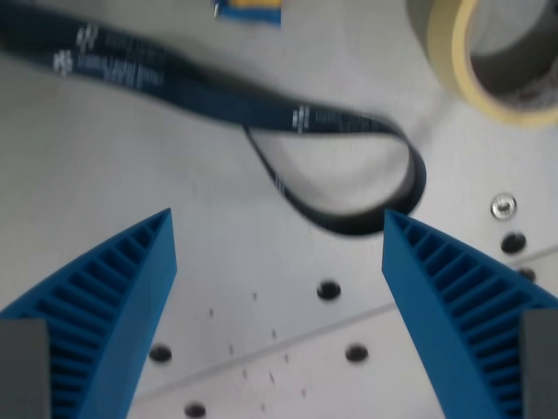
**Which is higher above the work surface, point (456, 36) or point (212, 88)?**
point (456, 36)

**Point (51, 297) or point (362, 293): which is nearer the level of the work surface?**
point (362, 293)

